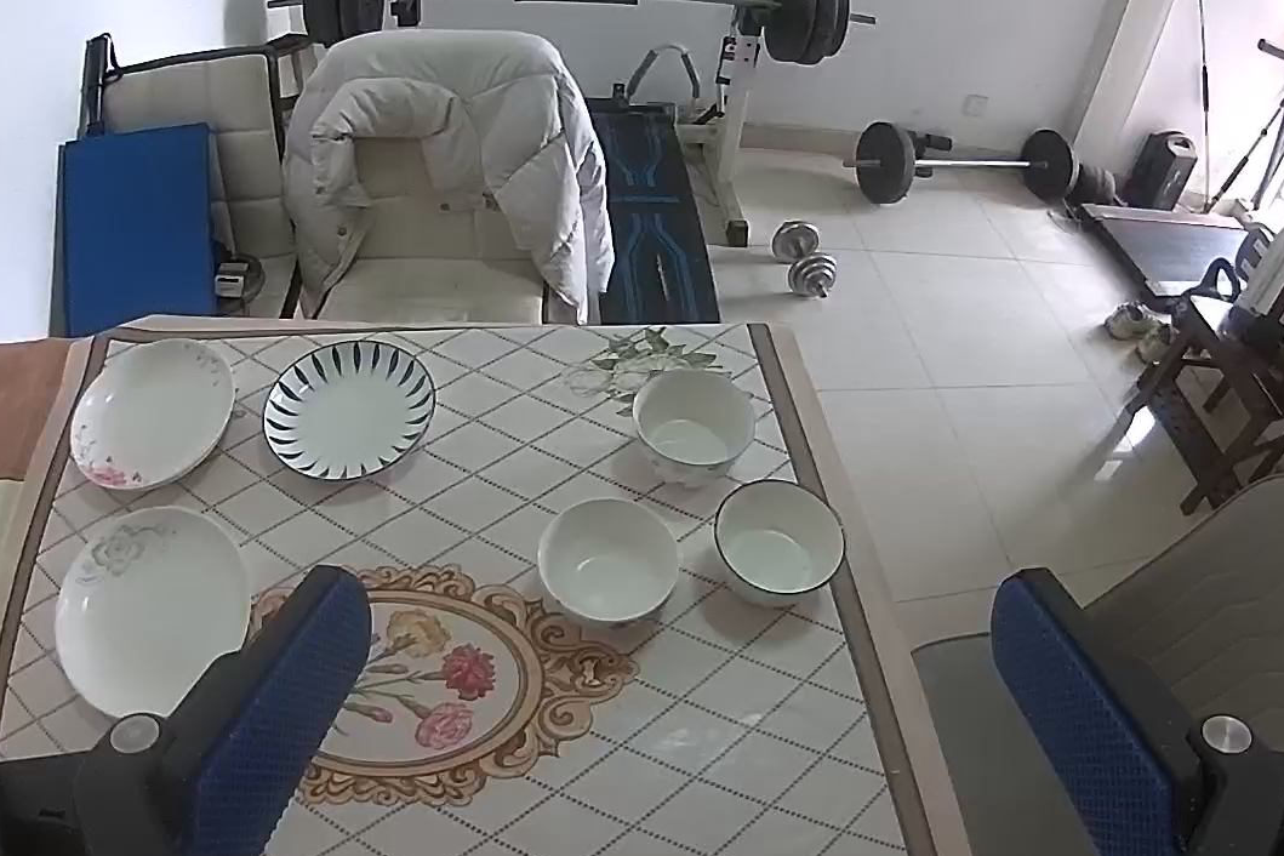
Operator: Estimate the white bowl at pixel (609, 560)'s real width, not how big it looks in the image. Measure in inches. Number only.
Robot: 4.6
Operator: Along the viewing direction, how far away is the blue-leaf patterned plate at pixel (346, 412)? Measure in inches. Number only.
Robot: 27.6
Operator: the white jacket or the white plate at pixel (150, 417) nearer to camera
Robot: white plate
